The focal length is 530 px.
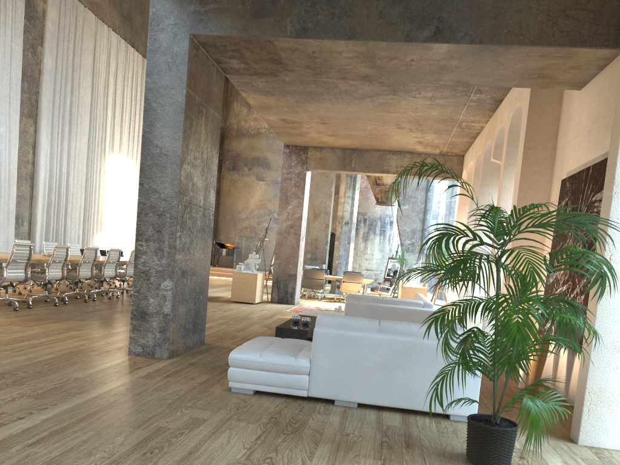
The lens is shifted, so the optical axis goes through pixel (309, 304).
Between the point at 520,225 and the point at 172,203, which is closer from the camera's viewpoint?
the point at 520,225

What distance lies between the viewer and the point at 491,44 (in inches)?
192

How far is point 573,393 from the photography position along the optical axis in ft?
16.7

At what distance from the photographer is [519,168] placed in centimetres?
662

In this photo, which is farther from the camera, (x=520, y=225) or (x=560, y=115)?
(x=560, y=115)

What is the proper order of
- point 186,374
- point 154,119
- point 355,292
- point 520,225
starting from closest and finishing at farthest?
1. point 520,225
2. point 186,374
3. point 154,119
4. point 355,292

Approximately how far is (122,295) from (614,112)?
33.1ft

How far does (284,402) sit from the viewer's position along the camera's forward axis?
14.1ft

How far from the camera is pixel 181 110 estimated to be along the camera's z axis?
5320 millimetres

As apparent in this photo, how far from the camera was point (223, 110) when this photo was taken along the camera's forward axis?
92.8 ft

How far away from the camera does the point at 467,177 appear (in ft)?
37.5

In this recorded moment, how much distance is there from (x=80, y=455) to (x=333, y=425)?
1.69 m

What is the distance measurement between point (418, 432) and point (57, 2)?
58.4 ft

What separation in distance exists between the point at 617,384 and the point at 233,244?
80.3 feet

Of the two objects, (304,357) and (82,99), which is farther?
(82,99)

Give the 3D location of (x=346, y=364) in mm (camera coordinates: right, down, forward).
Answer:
(291, 487, 4299)

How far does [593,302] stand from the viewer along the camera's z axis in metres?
3.86

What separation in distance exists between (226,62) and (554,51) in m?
3.37

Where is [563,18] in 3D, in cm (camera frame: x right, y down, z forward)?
(227, -256, 476)

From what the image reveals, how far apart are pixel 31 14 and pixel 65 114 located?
282 cm

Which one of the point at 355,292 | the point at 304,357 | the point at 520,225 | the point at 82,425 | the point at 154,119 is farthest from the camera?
the point at 355,292

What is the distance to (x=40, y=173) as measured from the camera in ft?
52.5

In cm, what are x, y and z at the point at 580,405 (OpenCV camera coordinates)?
(199, 74, 391)
